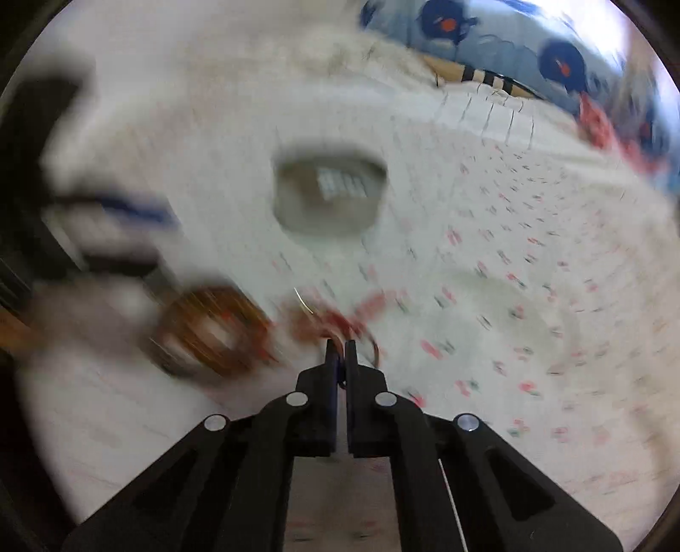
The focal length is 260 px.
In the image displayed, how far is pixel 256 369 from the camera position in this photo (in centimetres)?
13.7

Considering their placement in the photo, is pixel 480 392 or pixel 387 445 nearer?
pixel 387 445

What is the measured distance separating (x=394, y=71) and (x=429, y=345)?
846 mm

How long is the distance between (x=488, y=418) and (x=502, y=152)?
39.3 cm

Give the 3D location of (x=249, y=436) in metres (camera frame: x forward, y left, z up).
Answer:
(0.065, 0.027, -0.045)

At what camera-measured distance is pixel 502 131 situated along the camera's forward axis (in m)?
0.413

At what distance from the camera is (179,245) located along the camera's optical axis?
196mm

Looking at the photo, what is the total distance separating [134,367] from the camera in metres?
0.122

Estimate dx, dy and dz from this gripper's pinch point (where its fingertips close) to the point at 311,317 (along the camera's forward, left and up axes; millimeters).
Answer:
(31, 19, 16)

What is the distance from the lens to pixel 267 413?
2.73 inches

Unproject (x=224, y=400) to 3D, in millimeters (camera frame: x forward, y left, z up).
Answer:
(122, 63, -62)

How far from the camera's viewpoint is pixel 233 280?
17.6 cm

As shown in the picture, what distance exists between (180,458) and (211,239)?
0.185m

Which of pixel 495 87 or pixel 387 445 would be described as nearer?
pixel 387 445

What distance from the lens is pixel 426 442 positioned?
58mm

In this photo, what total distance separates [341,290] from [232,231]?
109 mm

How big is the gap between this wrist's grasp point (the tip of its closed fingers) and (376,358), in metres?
0.023

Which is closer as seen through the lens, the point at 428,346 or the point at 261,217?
the point at 428,346

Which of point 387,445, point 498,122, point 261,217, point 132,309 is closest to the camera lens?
point 387,445

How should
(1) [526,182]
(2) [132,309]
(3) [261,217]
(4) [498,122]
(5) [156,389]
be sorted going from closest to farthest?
(5) [156,389]
(2) [132,309]
(3) [261,217]
(1) [526,182]
(4) [498,122]

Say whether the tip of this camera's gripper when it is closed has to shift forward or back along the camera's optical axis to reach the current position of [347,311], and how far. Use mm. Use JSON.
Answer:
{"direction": "forward", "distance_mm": 34}

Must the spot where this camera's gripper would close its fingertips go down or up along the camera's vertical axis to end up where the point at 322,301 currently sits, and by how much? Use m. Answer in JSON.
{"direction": "up", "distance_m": 0.026}

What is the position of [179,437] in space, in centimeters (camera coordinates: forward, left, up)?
(10.1, 8.4, -8.0)

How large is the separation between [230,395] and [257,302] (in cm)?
6.5

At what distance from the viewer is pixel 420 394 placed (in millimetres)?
123

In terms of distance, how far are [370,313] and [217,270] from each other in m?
0.116

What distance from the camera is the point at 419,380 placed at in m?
0.130
